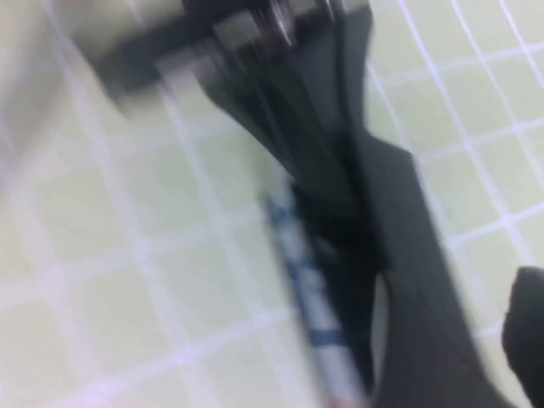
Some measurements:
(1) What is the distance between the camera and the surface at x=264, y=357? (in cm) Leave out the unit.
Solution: 23.7
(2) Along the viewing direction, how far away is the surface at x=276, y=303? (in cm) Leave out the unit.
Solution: 24.4
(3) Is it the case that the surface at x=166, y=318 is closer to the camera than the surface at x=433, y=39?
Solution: Yes
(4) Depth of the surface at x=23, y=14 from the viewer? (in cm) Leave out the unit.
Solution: 24.3
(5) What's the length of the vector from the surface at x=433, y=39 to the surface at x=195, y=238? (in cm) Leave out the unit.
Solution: 19.2
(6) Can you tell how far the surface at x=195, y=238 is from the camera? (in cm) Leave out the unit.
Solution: 24.1
